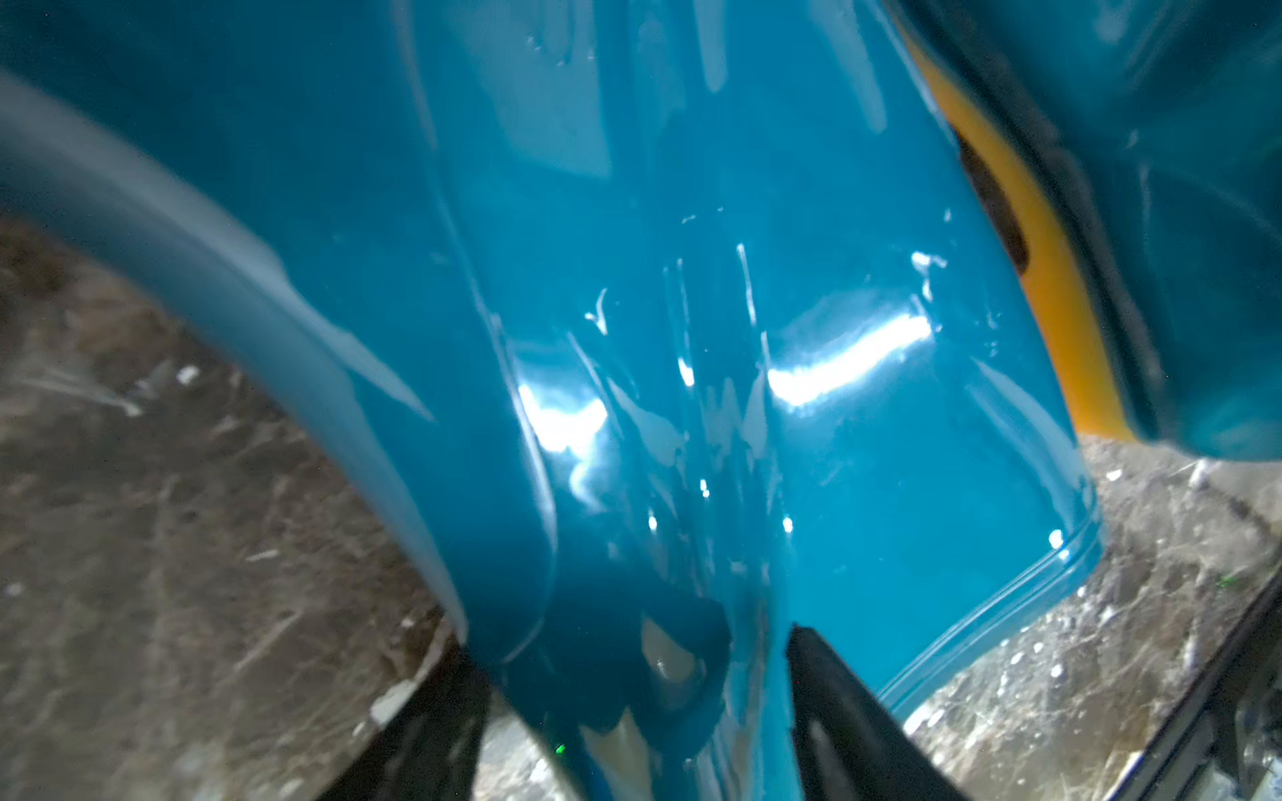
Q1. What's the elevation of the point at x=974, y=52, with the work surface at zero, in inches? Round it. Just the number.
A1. 1

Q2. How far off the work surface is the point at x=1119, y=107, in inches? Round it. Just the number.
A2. 2

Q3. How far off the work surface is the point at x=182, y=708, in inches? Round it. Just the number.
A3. 0

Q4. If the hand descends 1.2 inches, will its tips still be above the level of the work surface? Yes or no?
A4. no

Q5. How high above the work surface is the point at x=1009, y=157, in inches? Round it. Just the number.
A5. 1

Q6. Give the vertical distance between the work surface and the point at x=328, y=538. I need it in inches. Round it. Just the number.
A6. 0

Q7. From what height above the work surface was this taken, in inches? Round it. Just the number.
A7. 4

